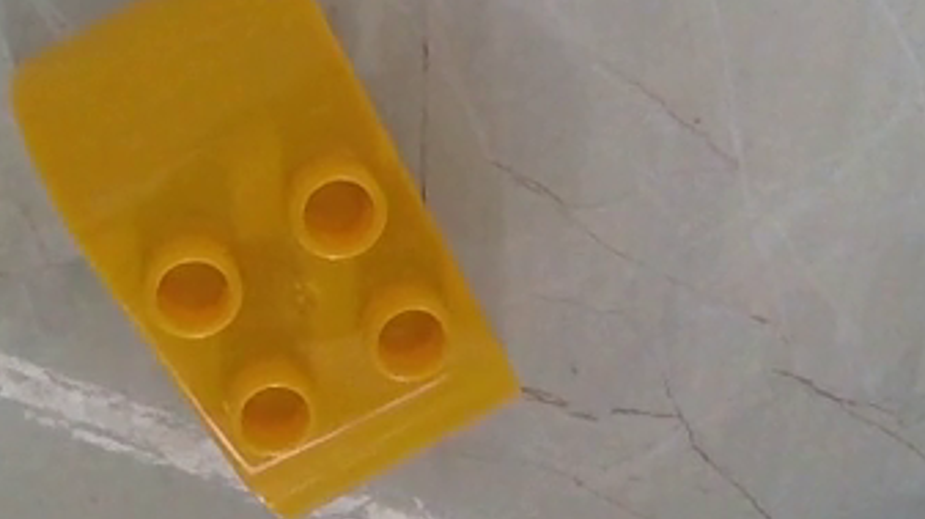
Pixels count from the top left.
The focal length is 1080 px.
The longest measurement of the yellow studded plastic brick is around 58 mm.
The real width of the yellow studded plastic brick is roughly 31 mm.
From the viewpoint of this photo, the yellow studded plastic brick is 107 mm away.
